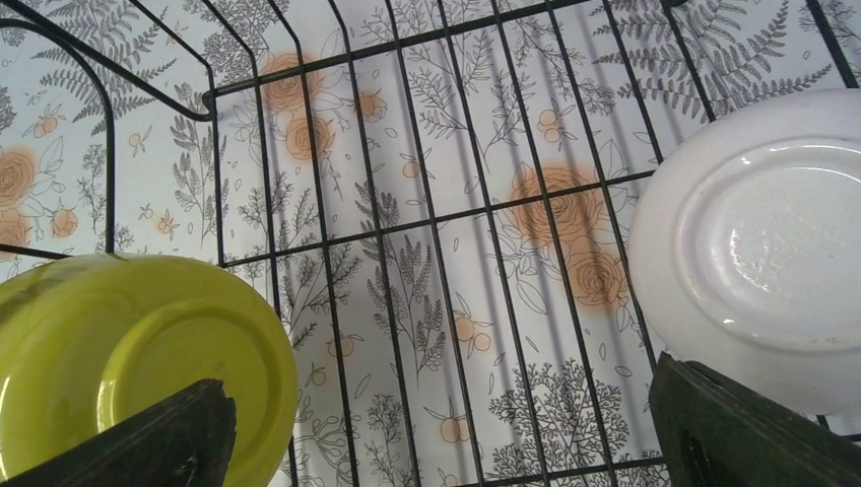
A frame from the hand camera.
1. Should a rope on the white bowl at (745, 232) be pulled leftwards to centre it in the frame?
Yes.
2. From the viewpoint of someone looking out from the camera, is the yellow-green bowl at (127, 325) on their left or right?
Left.
